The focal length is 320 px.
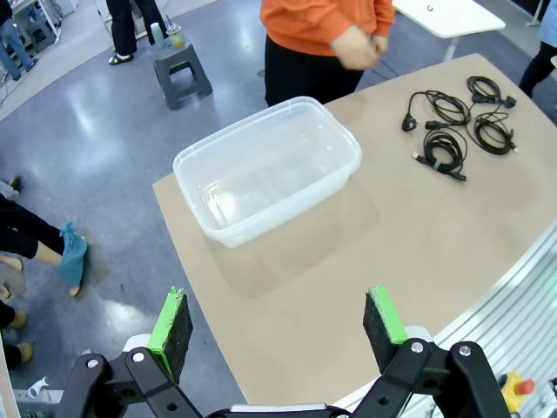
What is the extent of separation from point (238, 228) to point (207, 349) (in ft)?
3.447

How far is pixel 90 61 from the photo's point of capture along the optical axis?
8.359ft

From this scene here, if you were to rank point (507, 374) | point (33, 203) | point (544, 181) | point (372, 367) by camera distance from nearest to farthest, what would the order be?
point (372, 367) → point (507, 374) → point (544, 181) → point (33, 203)

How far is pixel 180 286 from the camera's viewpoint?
59.20 inches

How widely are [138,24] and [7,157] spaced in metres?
1.866

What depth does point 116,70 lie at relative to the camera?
7.826 feet

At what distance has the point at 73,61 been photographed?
261.8cm

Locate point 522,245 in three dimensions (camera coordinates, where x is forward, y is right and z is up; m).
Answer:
(0.577, 0.571, -0.070)

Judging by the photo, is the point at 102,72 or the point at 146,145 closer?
the point at 146,145

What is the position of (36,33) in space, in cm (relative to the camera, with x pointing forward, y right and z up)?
(278.9, -321.3, 242.3)

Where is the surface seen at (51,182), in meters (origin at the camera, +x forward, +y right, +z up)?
(1.869, -1.635, 0.237)

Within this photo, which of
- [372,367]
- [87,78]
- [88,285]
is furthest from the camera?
[87,78]

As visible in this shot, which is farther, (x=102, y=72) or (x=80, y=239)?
(x=102, y=72)

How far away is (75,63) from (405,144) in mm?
3410

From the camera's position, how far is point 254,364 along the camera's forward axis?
1.713 feet

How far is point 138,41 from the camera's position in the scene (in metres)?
2.591

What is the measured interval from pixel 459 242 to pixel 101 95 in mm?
2709

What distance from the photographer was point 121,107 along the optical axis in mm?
2134

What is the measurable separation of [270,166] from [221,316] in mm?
335

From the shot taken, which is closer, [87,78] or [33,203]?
[33,203]

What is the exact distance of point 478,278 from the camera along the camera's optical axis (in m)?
0.557

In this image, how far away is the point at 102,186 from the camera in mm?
1809

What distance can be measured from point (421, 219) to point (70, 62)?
3633mm
